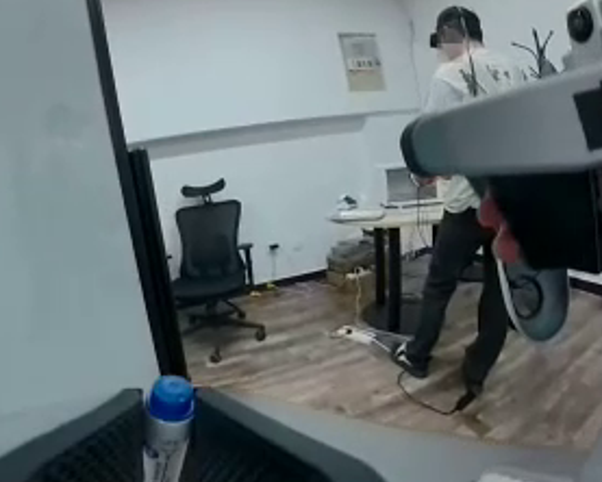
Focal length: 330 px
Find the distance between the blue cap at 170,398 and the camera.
Approx. 9 centimeters
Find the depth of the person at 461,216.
Approx. 150 centimeters
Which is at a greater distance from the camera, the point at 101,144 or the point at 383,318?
The point at 383,318
